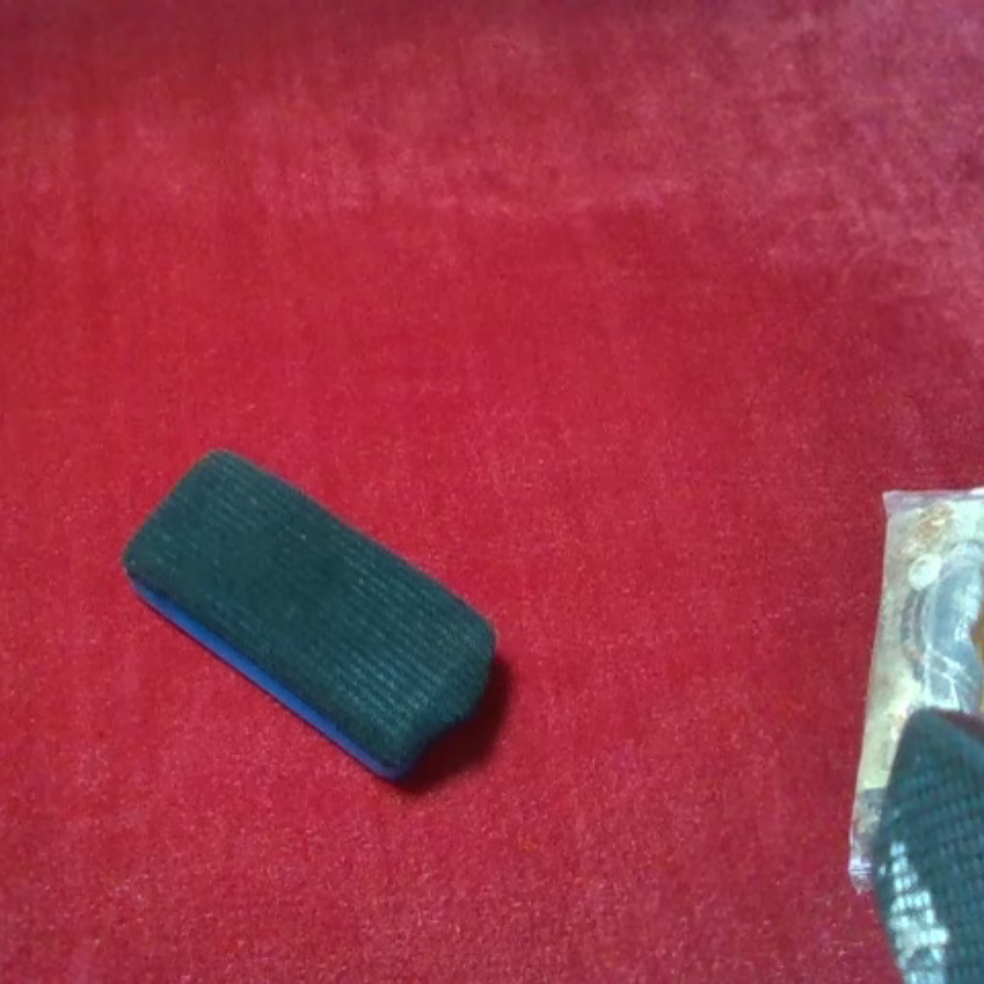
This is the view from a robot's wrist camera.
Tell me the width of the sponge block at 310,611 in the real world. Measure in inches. about 2.2 in
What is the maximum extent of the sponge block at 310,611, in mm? about 115 mm
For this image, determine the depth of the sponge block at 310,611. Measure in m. about 0.372 m
